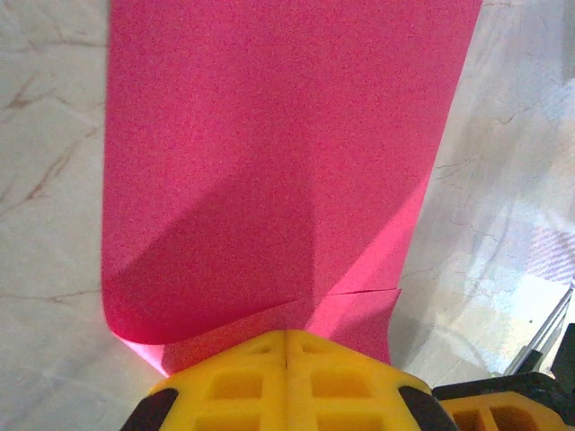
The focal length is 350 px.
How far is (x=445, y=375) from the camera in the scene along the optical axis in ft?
0.666

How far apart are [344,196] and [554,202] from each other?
0.987 feet

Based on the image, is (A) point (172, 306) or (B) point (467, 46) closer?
(A) point (172, 306)

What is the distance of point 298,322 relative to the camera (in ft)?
0.312

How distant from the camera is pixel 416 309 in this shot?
151mm

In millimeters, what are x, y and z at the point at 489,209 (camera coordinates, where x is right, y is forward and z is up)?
(109, 185, 4)

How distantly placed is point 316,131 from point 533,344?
1.551ft

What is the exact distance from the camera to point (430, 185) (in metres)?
0.132

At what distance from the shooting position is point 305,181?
0.275 feet

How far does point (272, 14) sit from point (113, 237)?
1.97 inches

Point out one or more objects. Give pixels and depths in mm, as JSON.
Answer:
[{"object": "sheet", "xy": [270, 136], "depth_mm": 74}]

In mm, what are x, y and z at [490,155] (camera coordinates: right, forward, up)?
(100, 168, 29)

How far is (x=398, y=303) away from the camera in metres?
0.138

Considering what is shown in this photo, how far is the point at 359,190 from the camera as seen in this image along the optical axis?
9.9cm

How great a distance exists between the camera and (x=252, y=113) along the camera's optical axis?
0.227 feet

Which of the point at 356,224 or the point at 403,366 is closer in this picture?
the point at 356,224

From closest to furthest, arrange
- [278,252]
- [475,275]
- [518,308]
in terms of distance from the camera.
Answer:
1. [278,252]
2. [475,275]
3. [518,308]

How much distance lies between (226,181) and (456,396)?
0.107 metres
